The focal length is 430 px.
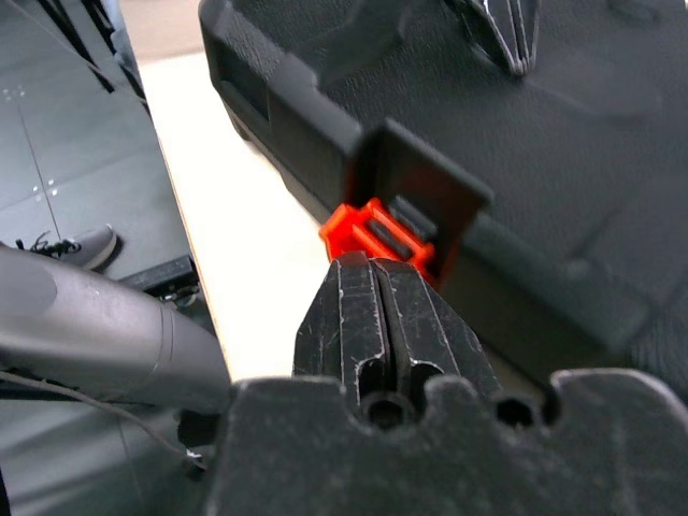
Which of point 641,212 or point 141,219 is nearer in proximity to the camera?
point 641,212

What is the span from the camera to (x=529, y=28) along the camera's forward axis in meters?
0.130

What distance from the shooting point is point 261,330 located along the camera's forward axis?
0.511ft

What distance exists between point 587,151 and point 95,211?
1.238m

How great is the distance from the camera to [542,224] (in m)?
0.101

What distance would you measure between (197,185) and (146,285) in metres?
0.779

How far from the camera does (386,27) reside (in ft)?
0.455

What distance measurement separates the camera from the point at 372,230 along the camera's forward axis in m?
0.132

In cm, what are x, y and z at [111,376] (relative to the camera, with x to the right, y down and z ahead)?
(-18.3, 9.6, 33.8)

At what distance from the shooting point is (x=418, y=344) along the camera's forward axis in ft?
0.211

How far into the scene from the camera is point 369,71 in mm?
130

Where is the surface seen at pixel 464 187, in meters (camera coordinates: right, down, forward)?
(0.032, -0.018, 0.110)

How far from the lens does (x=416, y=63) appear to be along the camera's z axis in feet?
0.432

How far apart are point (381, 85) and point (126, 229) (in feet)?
3.662

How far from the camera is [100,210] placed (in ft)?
3.684

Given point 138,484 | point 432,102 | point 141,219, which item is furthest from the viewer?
point 141,219

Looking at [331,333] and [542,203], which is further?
[542,203]

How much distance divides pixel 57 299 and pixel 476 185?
32.1cm

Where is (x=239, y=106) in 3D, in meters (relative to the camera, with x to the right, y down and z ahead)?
(-0.038, -0.056, 0.159)

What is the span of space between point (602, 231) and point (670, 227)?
0.65 inches

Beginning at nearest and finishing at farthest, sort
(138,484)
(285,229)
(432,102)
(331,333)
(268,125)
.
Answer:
1. (331,333)
2. (432,102)
3. (268,125)
4. (285,229)
5. (138,484)

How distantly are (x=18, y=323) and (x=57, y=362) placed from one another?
41 millimetres
